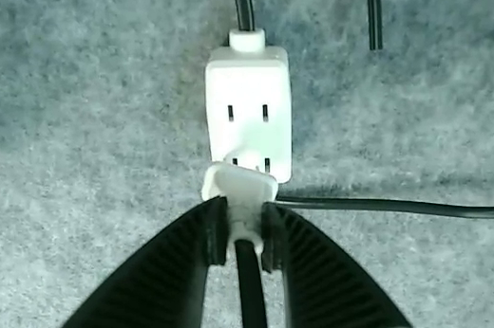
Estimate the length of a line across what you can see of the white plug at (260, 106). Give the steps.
Actual size ≈ 2.9 cm
Edges: (206, 108), (291, 105)
Size in the image = √((291 - 206)² + (108 - 105)²) = 85 px
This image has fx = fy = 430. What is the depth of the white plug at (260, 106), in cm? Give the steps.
Distance = focal length × actual size / size in the image = 430 × 2.9 / 85 = 14.7 cm
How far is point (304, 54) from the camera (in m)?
0.156
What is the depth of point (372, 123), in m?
0.165
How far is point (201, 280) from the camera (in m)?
0.105
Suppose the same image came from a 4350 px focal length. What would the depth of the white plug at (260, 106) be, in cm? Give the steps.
Distance = focal length × actual size / size in the image = 4350 × 2.9 / 85 = 148.4 cm
